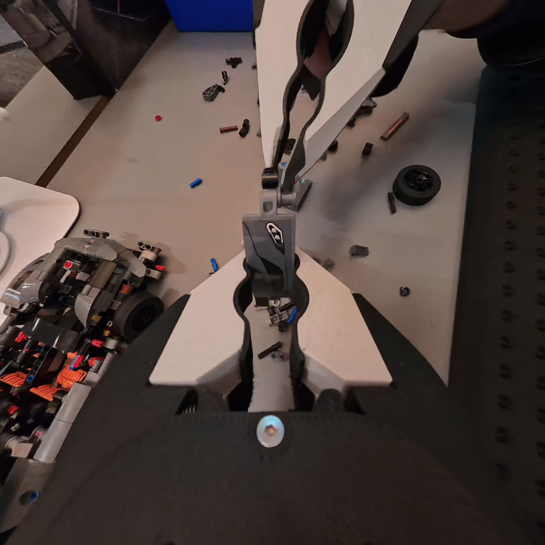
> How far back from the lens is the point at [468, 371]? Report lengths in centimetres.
17.9 centimetres
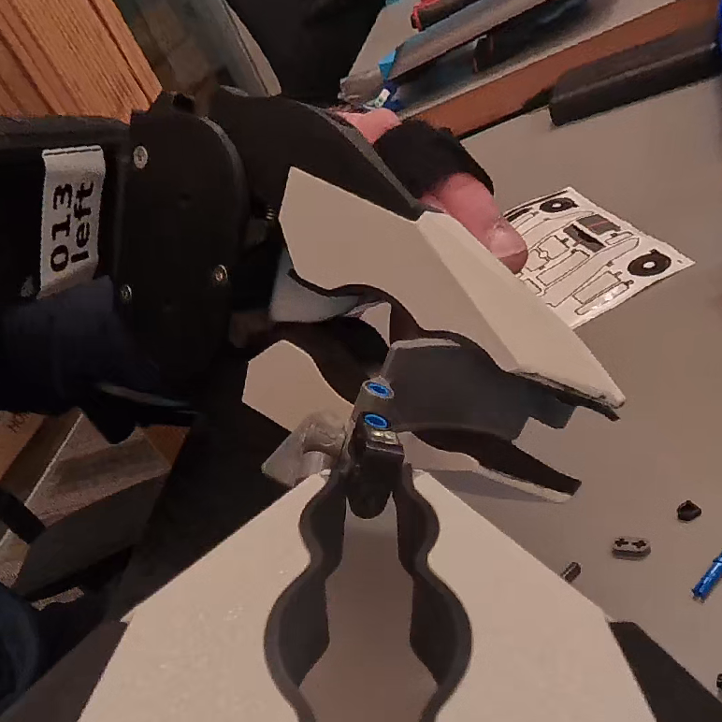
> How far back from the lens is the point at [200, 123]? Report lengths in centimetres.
22.3 centimetres
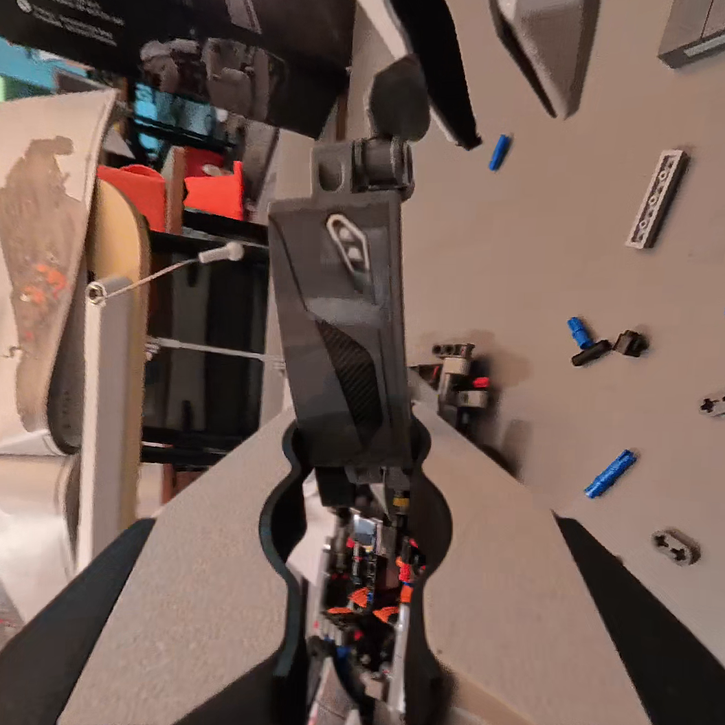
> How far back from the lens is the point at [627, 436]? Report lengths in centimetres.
21.0 centimetres
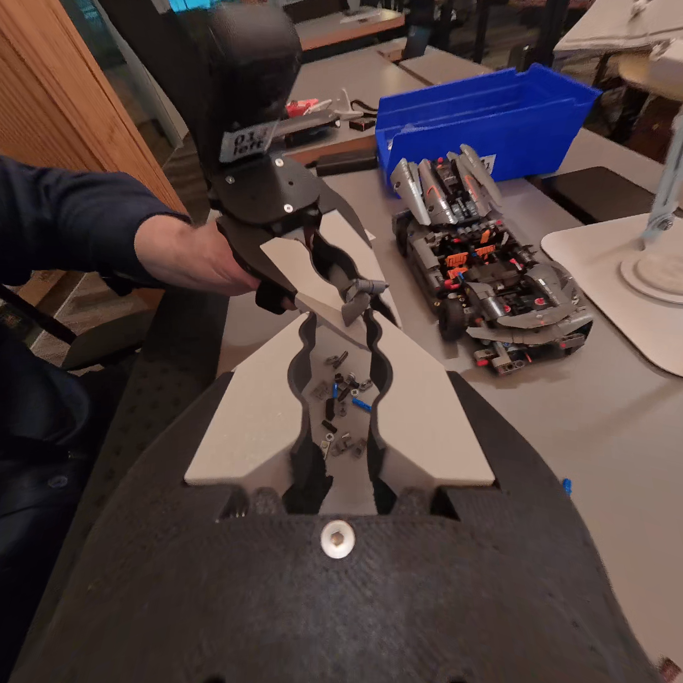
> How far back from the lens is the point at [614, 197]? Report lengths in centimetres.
40.7 centimetres
